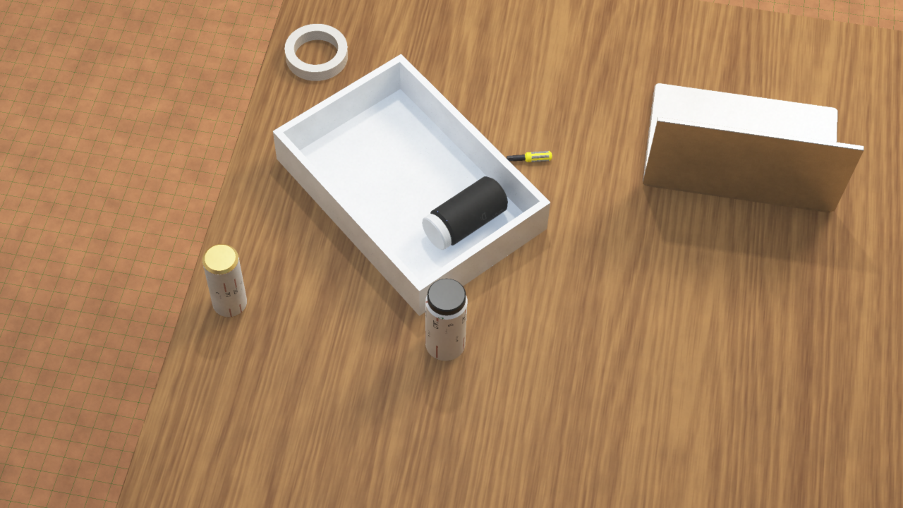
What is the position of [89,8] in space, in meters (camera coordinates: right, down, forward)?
(-0.912, -0.619, 3.744)

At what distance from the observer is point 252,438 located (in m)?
2.177

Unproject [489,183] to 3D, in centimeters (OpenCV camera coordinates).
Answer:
(6.0, -11.1, 234.5)

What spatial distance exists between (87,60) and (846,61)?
1.915 metres

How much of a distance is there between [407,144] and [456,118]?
0.354ft

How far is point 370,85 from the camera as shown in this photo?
2.458m

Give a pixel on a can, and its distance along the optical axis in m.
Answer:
(224, 280), 2.190 m

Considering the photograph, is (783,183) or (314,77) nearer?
(783,183)

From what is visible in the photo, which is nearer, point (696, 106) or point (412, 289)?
point (412, 289)

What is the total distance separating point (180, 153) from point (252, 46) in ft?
1.179

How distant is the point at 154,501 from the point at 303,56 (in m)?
0.840

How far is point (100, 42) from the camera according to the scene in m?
3.684

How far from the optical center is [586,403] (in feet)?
7.272

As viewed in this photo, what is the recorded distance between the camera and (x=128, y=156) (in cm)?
349.9

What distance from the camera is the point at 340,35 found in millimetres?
2560

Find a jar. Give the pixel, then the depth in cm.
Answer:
[465,212], 231.9 cm

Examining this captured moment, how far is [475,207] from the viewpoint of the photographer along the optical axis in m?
2.326

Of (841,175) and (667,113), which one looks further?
(667,113)

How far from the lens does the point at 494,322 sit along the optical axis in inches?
90.07
